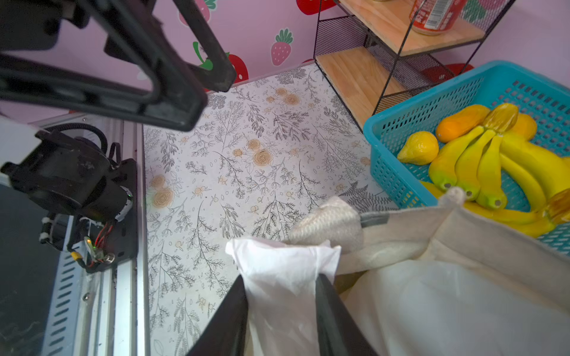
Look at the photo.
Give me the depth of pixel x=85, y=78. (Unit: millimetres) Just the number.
60
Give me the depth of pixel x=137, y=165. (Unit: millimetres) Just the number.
415
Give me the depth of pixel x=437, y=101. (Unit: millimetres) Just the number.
358
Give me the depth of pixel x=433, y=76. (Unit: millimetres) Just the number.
527
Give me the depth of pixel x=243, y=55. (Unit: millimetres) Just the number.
558
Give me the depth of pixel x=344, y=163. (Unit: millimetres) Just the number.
399
